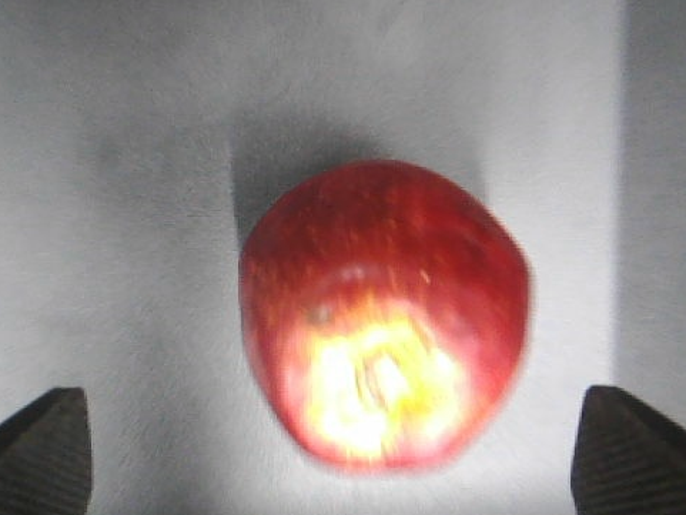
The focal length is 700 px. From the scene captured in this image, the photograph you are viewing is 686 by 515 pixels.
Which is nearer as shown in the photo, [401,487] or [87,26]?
[87,26]

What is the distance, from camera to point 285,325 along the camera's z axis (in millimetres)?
147

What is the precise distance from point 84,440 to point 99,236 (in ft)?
0.370

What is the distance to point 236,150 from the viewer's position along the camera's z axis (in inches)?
7.99

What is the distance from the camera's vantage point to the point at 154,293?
21.3 centimetres

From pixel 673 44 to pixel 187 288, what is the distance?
15.4 centimetres

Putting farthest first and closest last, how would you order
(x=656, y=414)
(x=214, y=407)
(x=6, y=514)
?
(x=214, y=407) → (x=656, y=414) → (x=6, y=514)

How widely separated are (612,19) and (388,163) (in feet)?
0.260

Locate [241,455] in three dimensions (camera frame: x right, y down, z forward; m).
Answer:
(-0.032, 0.063, 0.226)

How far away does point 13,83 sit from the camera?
0.198 metres

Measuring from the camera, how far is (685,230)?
0.210m

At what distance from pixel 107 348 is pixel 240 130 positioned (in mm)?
79

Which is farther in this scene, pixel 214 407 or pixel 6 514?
pixel 214 407

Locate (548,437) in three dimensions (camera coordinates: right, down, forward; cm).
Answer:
(6.6, 5.8, 22.9)

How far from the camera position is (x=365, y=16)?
0.195 m

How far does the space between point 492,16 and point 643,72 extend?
4.5 cm

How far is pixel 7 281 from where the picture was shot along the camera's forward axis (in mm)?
212

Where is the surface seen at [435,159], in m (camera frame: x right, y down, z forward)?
(0.027, -0.028, 0.204)

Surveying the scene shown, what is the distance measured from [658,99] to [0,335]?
0.204 m

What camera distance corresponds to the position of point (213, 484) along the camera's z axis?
9.02 inches

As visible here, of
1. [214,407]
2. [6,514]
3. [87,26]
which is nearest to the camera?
[6,514]

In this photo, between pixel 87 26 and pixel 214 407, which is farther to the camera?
pixel 214 407

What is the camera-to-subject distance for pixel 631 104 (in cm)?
20.1
